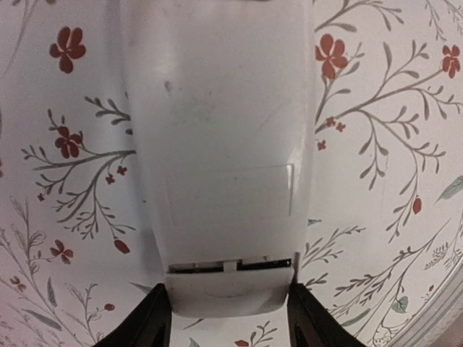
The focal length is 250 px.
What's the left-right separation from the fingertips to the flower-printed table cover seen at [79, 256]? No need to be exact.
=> 0.07 metres to the left
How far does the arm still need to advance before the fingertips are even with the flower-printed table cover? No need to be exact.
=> about 0.01 metres
